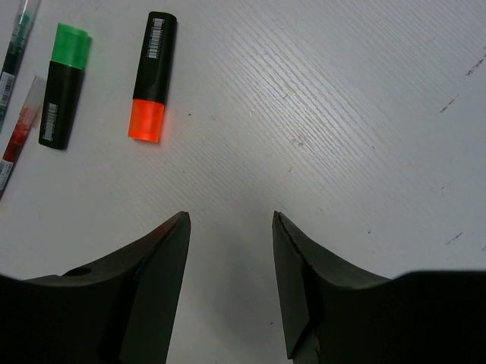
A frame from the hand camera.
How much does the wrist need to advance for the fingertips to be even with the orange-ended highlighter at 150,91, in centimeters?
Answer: ~13.2 centimeters
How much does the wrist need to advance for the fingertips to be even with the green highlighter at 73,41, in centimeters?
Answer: ~17.0 centimeters
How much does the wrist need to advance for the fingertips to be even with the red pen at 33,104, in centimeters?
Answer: ~14.1 centimeters
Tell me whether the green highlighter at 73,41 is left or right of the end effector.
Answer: left
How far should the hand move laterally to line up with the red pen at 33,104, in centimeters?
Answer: left 18.3 centimeters
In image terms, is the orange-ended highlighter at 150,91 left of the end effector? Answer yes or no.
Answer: yes
